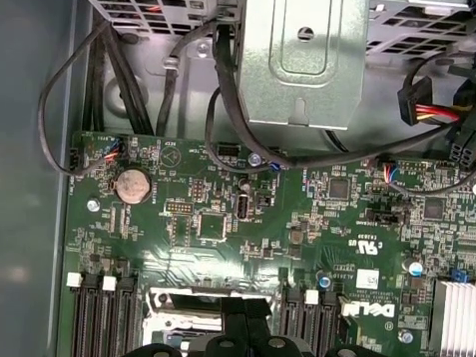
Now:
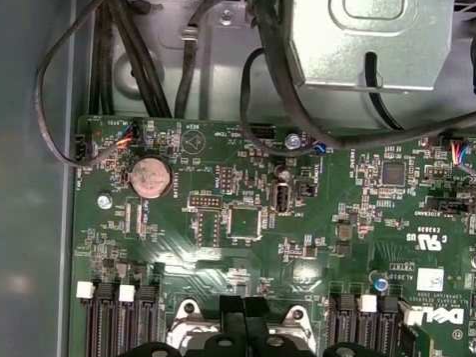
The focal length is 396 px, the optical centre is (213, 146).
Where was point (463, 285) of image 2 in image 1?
[395, 284]
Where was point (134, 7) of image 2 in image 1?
[124, 39]
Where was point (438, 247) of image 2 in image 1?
[375, 252]
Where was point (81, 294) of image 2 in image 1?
[70, 283]
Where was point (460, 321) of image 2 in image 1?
[391, 315]
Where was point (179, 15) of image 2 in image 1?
[162, 46]
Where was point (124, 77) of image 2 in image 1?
[113, 98]
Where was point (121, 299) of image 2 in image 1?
[104, 288]
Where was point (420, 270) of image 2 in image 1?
[359, 271]
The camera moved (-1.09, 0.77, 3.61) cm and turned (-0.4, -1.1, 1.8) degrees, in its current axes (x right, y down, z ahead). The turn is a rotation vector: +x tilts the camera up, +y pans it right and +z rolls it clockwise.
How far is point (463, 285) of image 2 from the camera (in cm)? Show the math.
Match in image 1: (395, 284)
Lens distortion: small
Without the rotation = (395, 284) rotated by (0.4, 1.1, -1.8) degrees = (408, 276)
Disparity in x = 408 - 463 = -55 px
Pixels from centre = 408 - 213 = 195 px
Depth = (focal length · move right - pixels from centre · move ahead) / disparity = (396 · (-1.09) - 195 · 3.61) / (-55) = (-431.64 - 703.95) / (-55) = -1135.59 / (-55) = 20.6 cm
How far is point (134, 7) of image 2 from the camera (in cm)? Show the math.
Match in image 1: (124, 39)
Lens distortion: small
Without the rotation = (124, 39) rotated by (0.4, 1.1, -1.8) degrees = (128, 39)
Disparity in y = 39 - 7 = 32 px
Pixels from centre = 39 - 146 = -107 px
Depth = (focal length · move down - pixels from centre · move ahead) / disparity = (396 · 0.77 - (-107) · 3.61) / 32 = (304.92 - (-386.27)) / 32 = 691.19 / 32 = 21.6 cm
